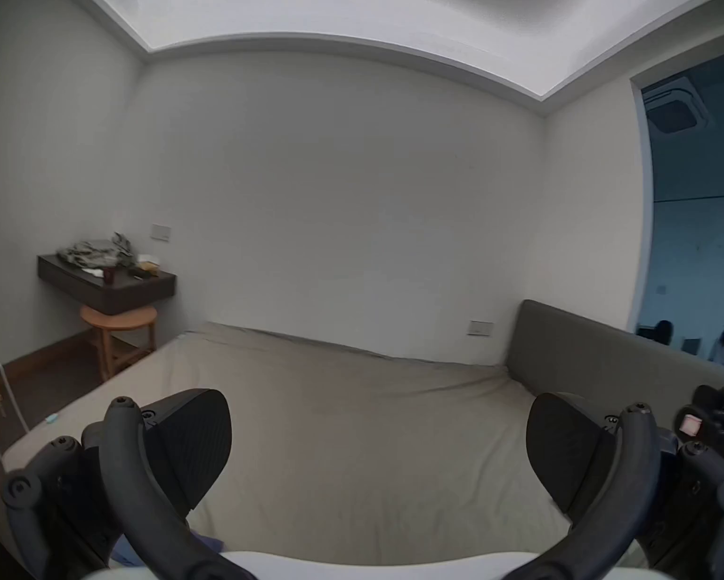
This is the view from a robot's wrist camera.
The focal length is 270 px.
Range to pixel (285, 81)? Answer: I'd say 1.306 m.
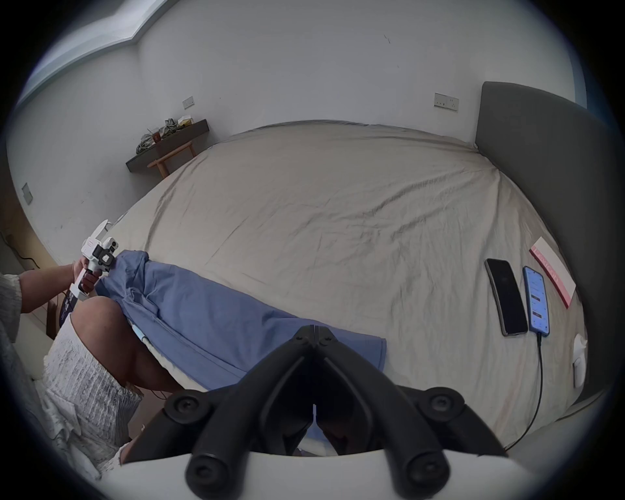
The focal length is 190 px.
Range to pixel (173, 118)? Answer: I'd say 1.318 m.
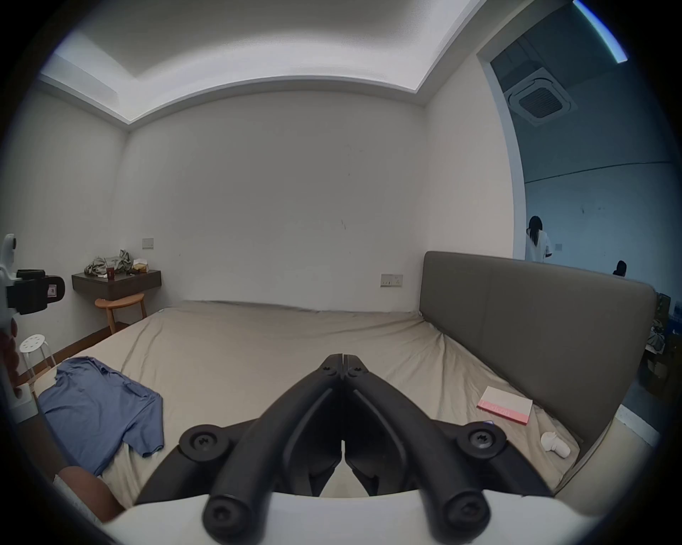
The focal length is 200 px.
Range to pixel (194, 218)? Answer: I'd say 1.325 m.
